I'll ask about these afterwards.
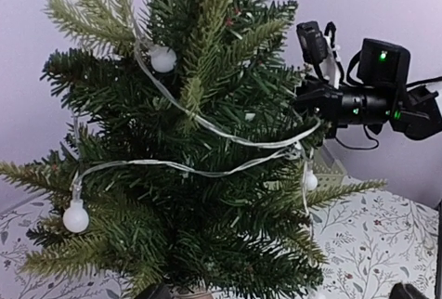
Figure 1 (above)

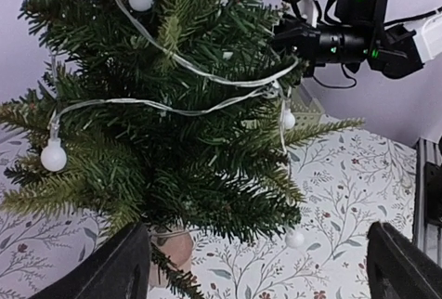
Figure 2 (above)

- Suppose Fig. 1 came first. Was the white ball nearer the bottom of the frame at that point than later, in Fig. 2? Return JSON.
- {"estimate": "yes"}
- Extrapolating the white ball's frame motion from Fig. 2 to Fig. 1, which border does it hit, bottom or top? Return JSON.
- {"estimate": "bottom"}
